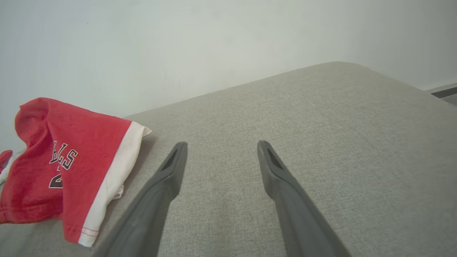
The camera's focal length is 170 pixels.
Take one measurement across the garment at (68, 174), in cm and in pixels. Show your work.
Actual size ≈ 15.0 cm
Edge pixels: (57, 218), (87, 109)
Apparent size = √((87 - 57)² + (218 - 109)²) = 113 px
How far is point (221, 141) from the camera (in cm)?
25.7
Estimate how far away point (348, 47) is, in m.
0.55
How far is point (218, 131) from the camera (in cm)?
27.8
